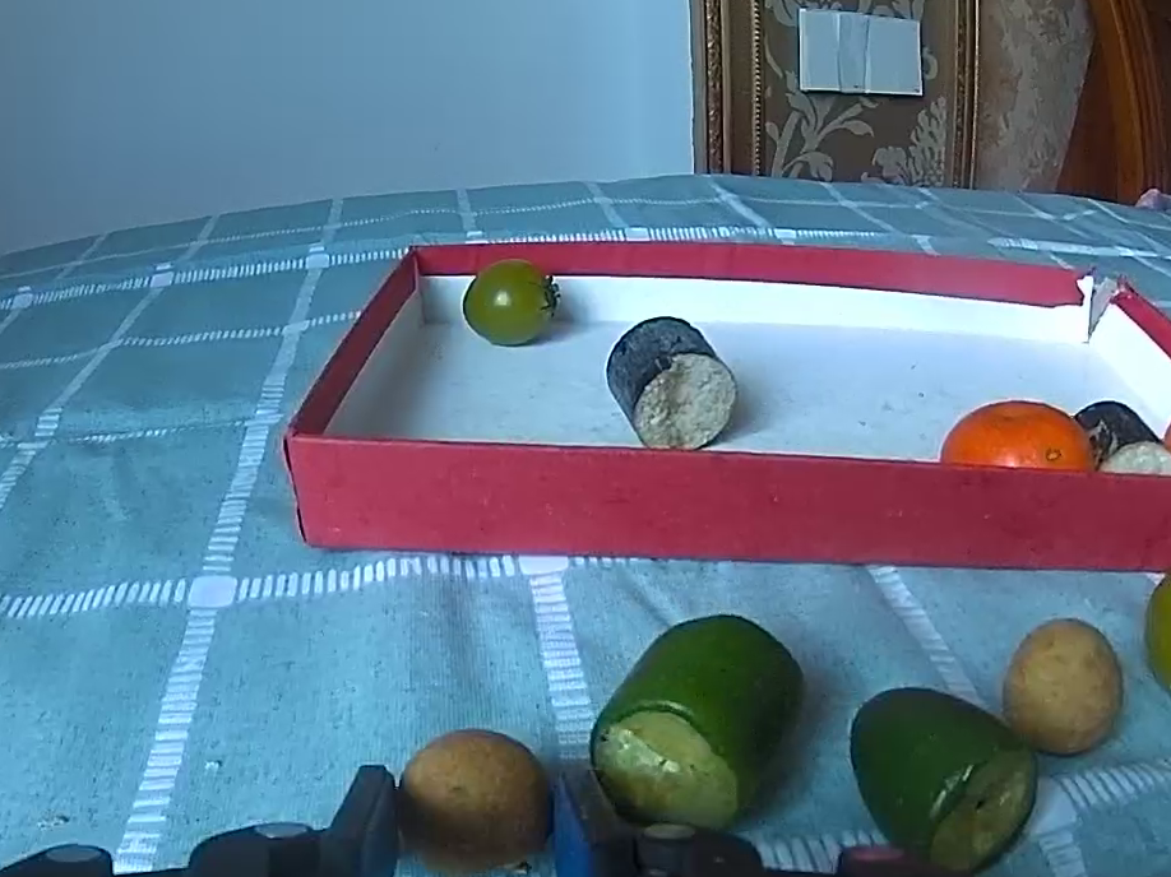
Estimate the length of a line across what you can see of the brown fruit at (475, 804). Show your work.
Physical size ≈ 2.3 cm
Endpoints: (475, 729), (475, 872)
Apparent size = 872 - 729 = 143 px
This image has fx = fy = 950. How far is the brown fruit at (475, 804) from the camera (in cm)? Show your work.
Distance = focal length × physical size / apparent size = 950 × 2.3 / 143 = 15.3 cm
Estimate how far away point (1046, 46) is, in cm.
98.5
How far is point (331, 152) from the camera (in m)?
0.822
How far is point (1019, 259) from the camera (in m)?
0.497
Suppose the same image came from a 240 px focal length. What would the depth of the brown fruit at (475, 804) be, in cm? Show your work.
Distance = focal length × physical size / apparent size = 240 × 2.3 / 143 = 3.9 cm
